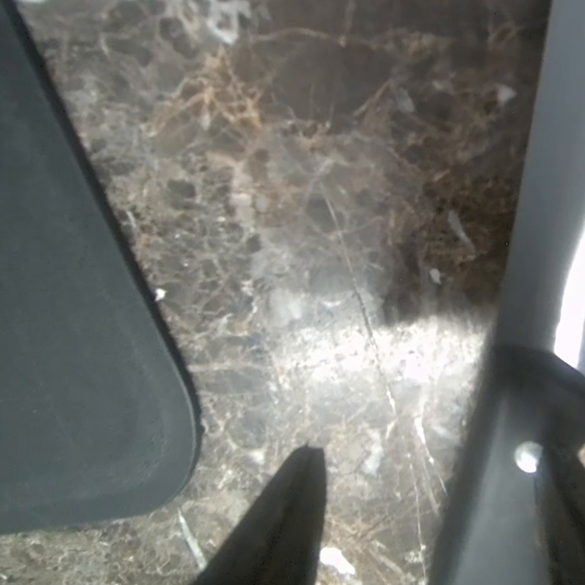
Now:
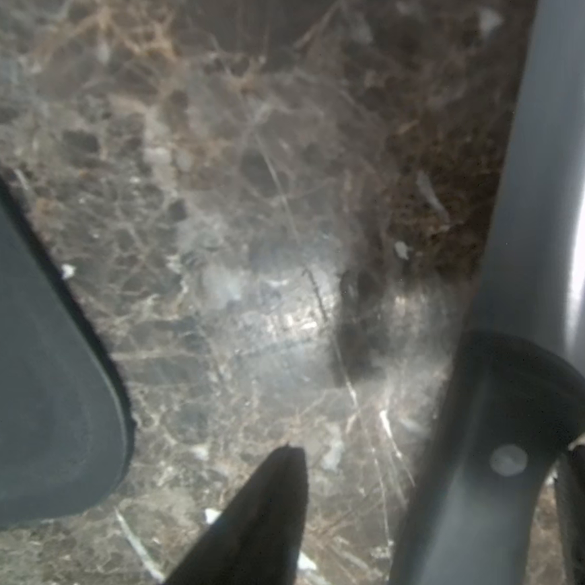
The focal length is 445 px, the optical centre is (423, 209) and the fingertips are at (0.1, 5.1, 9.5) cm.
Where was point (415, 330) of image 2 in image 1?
[446, 344]
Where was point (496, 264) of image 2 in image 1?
[513, 286]
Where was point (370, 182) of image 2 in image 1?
[410, 220]
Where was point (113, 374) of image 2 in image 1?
[189, 384]
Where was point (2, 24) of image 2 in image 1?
[131, 101]
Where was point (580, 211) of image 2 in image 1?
[584, 242]
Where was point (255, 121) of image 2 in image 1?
[320, 172]
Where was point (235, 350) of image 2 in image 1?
[293, 362]
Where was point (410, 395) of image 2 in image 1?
[441, 403]
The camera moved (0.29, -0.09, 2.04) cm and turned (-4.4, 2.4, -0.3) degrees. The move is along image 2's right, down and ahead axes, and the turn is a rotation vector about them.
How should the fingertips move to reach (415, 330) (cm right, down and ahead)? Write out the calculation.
Match in image 1: (446, 344)
Lens distortion: small
With the camera's turn undone = (446, 344) rotated by (4.4, -2.4, 0.3) degrees = (426, 307)
Disparity in y = 307 - 330 = -23 px
Pixels from centre = 307 - 209 = 98 px
Depth = (focal length · move down - pixels from centre · move ahead) / disparity = (445 · (-0.09) - 98 · 2.04) / (-23) = (-40.05 - 199.92) / (-23) = -239.97 / (-23) = 10.4 cm
Right of the camera ≈ -0.2 cm
Down from the camera ≈ 2.6 cm
Offset = (right, down, depth) - fingertips = (-0.2, 2.6, 10.4) - (0.1, 5.1, 9.5) = (-0.3, -2.5, 0.9) cm
Between the fingers? no
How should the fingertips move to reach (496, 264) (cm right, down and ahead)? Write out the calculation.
Match in image 1: (513, 286)
Lens distortion: small, but non-square pixels can throw off triangulation
Estimated depth ≈ 8.9 cm
Right of the camera = (x - centre x) · depth / focal length = (496 - 423) · 8.9 / 445 = 1.5 cm
Down from the camera = (y - centre y) · depth / focal length = (264 - 209) · 8.9 / 445 = 1.1 cm
Offset = (right, down, depth) - fingertips = (1.5, 1.1, 8.9) - (0.1, 5.1, 9.5) = (1.4, -4.0, -0.6) cm
Between the fingers? no
